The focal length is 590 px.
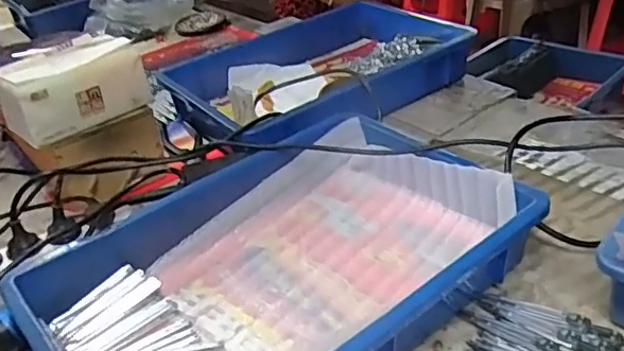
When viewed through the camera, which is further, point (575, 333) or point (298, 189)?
point (298, 189)

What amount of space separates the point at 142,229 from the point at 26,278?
118mm

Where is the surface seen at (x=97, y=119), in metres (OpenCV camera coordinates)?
(-0.250, -0.065, 0.689)

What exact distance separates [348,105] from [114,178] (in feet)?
1.023

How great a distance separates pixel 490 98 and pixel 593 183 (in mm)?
234

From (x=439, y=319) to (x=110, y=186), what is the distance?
43.0cm

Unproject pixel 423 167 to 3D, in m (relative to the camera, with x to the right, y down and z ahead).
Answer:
(0.120, -0.009, 0.636)

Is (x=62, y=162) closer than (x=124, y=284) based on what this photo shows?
No

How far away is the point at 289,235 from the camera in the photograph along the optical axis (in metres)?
0.640

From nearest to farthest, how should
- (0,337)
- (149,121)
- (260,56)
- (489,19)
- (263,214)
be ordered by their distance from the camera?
(0,337)
(263,214)
(149,121)
(260,56)
(489,19)

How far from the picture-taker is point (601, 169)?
27.35 inches

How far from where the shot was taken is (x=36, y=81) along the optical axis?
2.081 ft

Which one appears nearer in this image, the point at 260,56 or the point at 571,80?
the point at 260,56

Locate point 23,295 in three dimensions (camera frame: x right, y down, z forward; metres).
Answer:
(-0.248, 0.103, 0.510)

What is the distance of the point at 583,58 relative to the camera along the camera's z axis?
3.807 ft

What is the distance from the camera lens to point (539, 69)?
1174 mm

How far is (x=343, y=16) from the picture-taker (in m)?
1.022

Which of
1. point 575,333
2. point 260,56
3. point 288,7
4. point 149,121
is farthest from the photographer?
point 288,7

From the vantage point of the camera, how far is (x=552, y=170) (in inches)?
27.90

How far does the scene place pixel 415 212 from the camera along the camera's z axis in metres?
0.649

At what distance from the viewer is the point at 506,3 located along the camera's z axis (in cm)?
191.1

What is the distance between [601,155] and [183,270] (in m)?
0.507

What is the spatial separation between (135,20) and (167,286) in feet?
2.559
